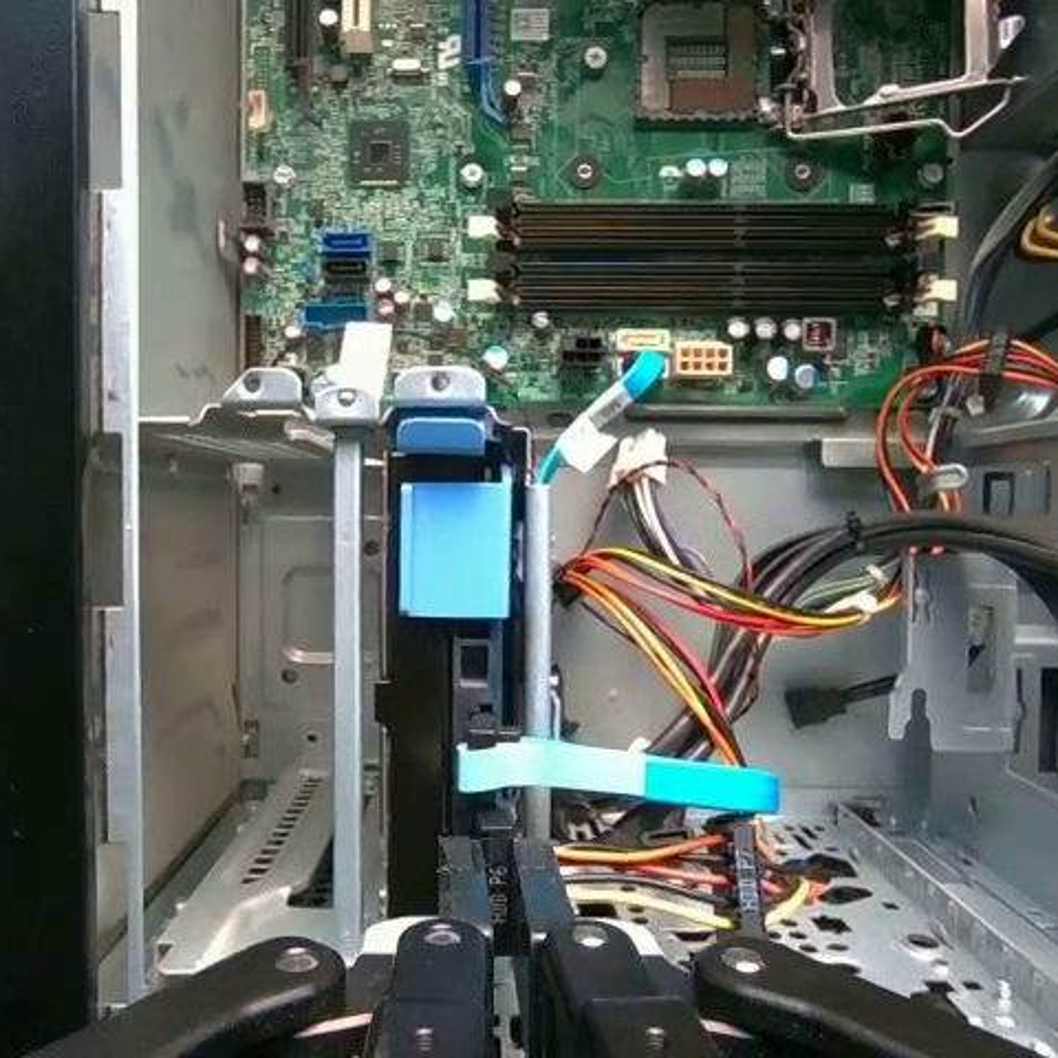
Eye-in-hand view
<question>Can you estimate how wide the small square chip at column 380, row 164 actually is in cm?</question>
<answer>2.1 cm.</answer>
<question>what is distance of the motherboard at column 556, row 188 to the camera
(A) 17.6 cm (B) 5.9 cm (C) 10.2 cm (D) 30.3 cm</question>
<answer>(D)</answer>
